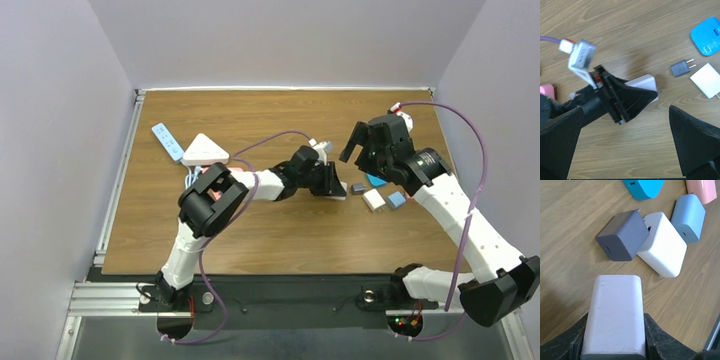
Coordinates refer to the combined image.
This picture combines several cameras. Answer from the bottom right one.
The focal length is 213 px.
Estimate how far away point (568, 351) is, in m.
0.082
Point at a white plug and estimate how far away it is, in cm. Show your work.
Location: (615, 313)
Endpoints: (583, 341), (644, 341)
Apparent size = 644 - 583 = 61 px
Real size ≈ 2.7 cm
Distance from the camera = focal length * real size / apparent size = 213 * 2.7 / 61 = 9.4 cm
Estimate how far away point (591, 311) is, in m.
0.106
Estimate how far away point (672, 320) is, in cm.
28.4
